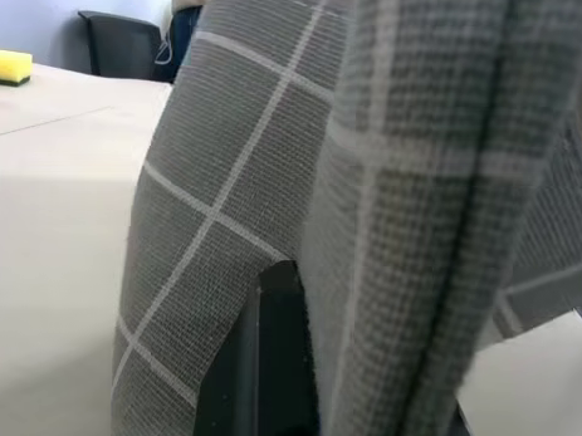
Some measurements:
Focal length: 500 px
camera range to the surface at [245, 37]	105 mm
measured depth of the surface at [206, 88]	107 mm
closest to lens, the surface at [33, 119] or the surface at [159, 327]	the surface at [159, 327]
